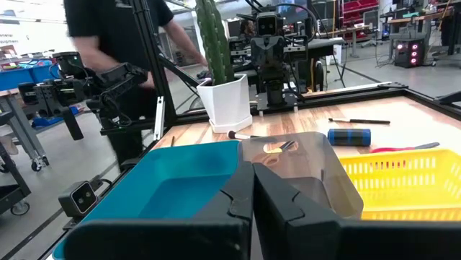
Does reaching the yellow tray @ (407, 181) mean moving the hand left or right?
right
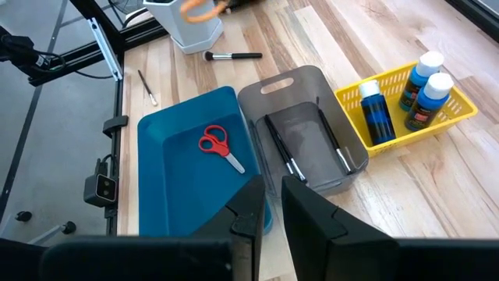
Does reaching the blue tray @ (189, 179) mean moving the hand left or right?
left
